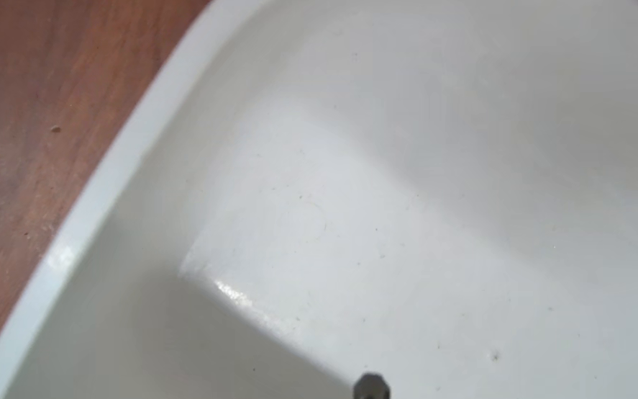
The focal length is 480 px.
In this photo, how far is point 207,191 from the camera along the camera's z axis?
0.150 m

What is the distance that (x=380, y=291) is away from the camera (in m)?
0.160

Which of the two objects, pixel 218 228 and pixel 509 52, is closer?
pixel 509 52

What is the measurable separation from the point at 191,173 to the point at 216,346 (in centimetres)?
5.6

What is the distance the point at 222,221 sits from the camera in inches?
6.02

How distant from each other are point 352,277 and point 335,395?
0.043 meters

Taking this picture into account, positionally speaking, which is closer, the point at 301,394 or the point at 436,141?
the point at 436,141

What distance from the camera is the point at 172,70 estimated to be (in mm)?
87

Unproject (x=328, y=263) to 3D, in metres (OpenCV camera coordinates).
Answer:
(0.004, 0.019, 0.157)

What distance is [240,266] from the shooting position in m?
0.158

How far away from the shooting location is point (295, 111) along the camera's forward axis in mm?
141

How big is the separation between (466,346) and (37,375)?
12.4 centimetres

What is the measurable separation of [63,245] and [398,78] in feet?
0.297

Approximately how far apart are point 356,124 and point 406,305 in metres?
0.060

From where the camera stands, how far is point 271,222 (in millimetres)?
153

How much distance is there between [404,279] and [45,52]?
4.79 inches

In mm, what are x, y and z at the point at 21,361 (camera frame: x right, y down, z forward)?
(-55, 28, 98)

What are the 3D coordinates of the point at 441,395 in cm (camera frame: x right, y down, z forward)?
(4.5, 6.5, 17.2)

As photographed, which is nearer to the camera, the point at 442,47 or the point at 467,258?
the point at 442,47

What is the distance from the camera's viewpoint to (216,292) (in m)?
0.161

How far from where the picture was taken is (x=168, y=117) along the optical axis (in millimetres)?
89
